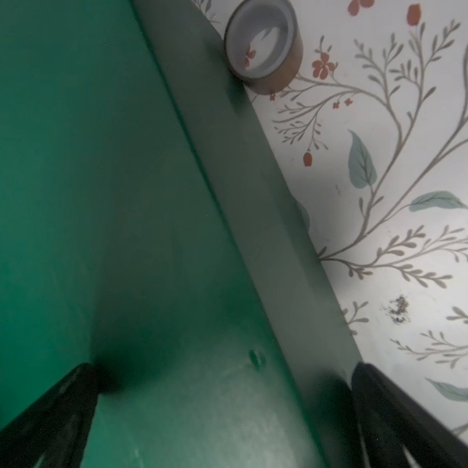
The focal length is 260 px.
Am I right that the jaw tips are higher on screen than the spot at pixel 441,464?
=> yes
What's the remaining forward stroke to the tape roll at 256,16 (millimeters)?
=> 134
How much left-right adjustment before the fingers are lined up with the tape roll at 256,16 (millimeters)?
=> right by 16
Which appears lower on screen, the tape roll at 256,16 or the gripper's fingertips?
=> the gripper's fingertips
